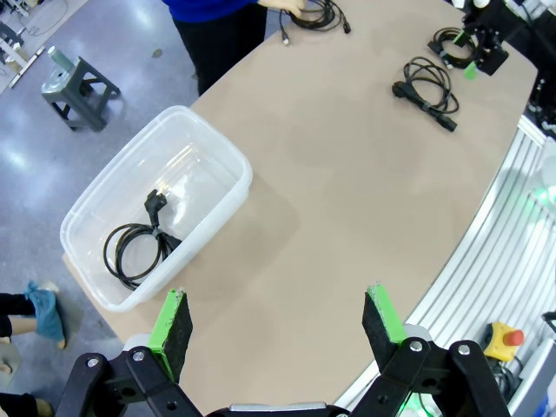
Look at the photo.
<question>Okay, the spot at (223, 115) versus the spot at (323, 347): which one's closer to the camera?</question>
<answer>The spot at (323, 347).</answer>
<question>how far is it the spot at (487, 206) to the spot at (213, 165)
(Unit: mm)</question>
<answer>~667 mm.</answer>
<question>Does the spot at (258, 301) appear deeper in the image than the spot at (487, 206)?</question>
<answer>No.</answer>
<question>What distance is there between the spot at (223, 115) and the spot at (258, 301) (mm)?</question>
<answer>~377 mm.</answer>
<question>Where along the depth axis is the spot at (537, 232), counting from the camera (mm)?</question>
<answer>~642 mm.</answer>
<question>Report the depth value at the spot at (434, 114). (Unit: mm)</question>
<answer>~576 mm.</answer>
